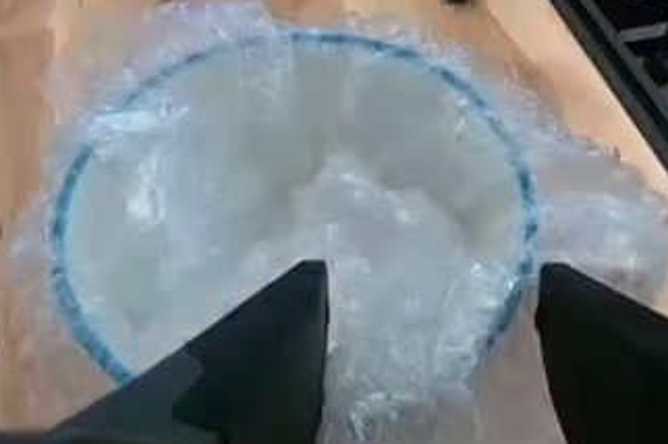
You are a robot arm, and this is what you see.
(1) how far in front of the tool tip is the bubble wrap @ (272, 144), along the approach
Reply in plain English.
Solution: The gripper's remaining advance to be level with the bubble wrap @ (272, 144) is 40 millimeters.
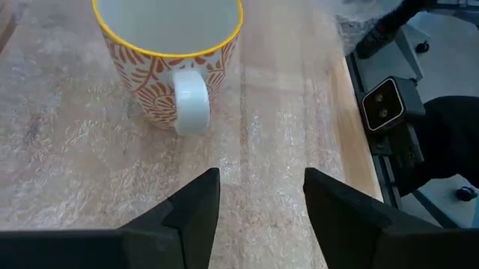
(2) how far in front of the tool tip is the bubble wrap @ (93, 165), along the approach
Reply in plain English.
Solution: The gripper's remaining advance to be level with the bubble wrap @ (93, 165) is 73 millimeters.
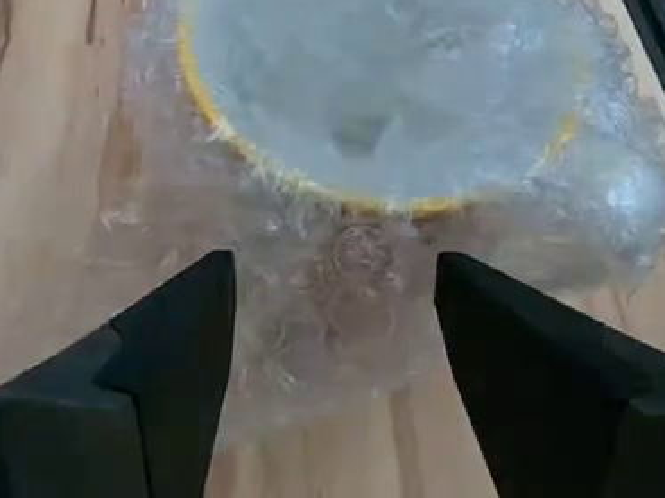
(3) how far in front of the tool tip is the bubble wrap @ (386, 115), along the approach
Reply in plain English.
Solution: The gripper's remaining advance to be level with the bubble wrap @ (386, 115) is 16 millimeters.
